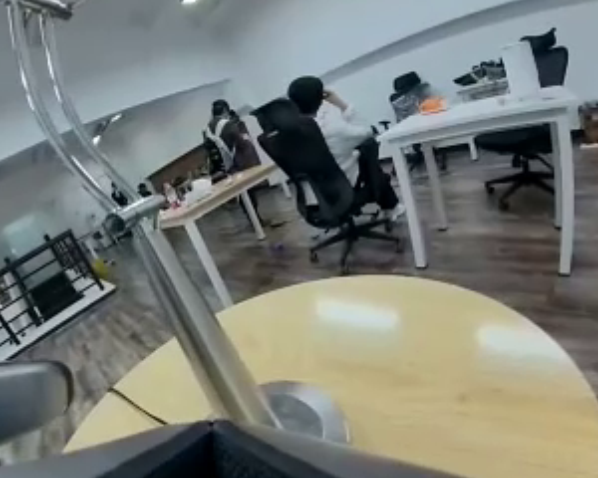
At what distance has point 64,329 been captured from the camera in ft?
8.37

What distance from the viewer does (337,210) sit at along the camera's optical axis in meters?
1.86

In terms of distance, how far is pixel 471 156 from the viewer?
3.31 meters

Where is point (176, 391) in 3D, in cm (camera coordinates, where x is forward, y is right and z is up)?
(36.1, -16.3, -21.4)

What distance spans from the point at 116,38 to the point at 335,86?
3.18m

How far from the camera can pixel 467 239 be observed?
1.88 meters

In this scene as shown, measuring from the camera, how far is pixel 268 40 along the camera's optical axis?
4.36m

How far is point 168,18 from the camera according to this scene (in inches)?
153.34

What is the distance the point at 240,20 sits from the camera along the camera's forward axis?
439.9 cm

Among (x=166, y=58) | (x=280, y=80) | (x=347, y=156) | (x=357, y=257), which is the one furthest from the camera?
(x=280, y=80)

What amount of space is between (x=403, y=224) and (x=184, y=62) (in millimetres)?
4128

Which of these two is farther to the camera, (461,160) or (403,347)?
(461,160)

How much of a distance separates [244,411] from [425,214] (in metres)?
2.46

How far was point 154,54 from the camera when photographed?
3.87 m

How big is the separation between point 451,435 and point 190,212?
5.833ft

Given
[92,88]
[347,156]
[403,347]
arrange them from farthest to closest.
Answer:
1. [92,88]
2. [347,156]
3. [403,347]

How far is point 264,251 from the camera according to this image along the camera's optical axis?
2.84m

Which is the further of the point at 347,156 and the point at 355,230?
the point at 355,230

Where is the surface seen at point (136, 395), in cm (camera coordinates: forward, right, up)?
(37.0, -23.6, -23.8)

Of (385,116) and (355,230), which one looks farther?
(385,116)

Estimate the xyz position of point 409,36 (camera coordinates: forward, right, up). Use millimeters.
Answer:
(3341, 1399, 2353)

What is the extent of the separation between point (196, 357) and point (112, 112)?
4.44 metres

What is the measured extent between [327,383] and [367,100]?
170.69 inches
